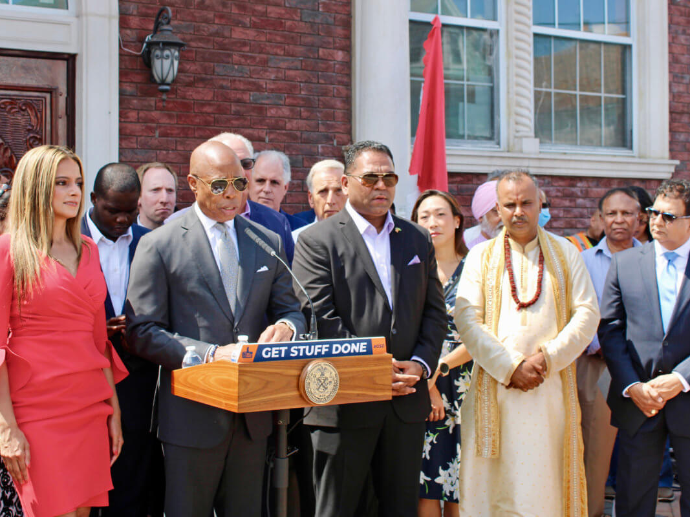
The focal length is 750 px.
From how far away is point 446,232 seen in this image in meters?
4.71

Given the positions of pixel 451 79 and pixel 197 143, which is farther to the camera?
pixel 451 79

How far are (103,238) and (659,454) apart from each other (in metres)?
3.24

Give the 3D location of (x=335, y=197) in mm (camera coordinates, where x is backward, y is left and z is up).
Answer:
(-4989, 60, 404)

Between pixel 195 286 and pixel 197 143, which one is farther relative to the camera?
pixel 197 143

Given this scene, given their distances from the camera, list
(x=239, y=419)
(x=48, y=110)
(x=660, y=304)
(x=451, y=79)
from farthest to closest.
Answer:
(x=451, y=79), (x=48, y=110), (x=660, y=304), (x=239, y=419)

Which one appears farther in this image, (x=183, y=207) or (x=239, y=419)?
(x=183, y=207)

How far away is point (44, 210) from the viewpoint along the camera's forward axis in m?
3.12

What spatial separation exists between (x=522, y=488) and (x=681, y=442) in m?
0.92

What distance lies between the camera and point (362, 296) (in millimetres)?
3574

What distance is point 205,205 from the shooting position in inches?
130

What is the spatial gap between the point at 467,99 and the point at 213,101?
2716 millimetres

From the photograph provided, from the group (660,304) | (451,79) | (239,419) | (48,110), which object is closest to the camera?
(239,419)

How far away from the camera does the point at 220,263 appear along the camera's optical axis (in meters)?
3.25

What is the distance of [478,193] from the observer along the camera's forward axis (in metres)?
5.88

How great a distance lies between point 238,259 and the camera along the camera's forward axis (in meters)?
3.28

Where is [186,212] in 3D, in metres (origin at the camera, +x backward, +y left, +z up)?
(-3.40, 0.71, 0.21)

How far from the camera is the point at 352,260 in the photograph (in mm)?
3615

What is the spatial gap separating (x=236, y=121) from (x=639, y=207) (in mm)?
3324

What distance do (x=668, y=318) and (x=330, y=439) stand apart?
6.79 ft

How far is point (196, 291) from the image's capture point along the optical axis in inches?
124

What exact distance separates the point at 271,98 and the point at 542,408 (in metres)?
3.79

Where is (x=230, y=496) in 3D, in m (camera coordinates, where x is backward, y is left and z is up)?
(-3.10, 0.47, -0.98)
